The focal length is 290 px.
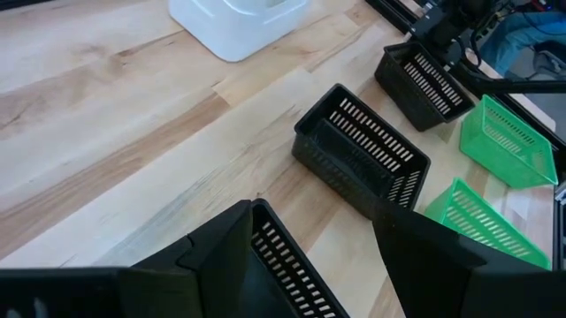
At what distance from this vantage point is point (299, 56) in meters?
0.45

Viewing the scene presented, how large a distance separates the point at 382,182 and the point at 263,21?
0.845 ft

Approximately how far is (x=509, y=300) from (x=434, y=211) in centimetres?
35.4

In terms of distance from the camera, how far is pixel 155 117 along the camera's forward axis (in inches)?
12.05

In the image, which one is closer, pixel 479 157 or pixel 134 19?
pixel 134 19

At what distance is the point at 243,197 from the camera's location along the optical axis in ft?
0.99

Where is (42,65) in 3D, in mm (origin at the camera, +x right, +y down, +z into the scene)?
(-244, -97, 285)

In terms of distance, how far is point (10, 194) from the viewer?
0.740ft

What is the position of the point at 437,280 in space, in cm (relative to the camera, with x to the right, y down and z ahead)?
(3.6, 2.8, 6.7)

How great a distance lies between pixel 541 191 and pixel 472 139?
214 millimetres

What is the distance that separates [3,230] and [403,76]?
0.51m

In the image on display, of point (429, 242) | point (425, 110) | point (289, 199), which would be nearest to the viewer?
point (429, 242)

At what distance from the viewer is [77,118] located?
0.27 m

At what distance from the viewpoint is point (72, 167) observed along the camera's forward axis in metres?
0.25

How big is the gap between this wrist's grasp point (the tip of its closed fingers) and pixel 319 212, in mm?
226

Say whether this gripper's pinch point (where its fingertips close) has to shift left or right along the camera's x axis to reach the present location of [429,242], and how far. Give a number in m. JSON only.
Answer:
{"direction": "right", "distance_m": 0.025}

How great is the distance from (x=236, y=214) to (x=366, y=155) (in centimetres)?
33.2

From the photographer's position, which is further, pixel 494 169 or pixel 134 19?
pixel 494 169

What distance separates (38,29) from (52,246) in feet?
0.78

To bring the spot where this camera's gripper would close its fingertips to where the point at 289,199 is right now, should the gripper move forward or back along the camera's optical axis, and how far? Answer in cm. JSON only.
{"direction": "forward", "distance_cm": 21.3}

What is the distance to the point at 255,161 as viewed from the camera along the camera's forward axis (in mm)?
328

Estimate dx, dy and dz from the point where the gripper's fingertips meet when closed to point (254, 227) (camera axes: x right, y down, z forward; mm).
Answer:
(-39, 42, 157)

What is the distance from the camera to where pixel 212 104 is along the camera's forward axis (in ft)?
1.13

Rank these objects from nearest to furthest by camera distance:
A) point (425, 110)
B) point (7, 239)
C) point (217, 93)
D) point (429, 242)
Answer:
point (429, 242)
point (7, 239)
point (217, 93)
point (425, 110)

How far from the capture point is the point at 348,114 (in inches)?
14.95

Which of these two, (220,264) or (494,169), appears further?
(494,169)

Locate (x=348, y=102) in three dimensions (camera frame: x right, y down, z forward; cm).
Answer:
(8.2, -7.8, 37.1)
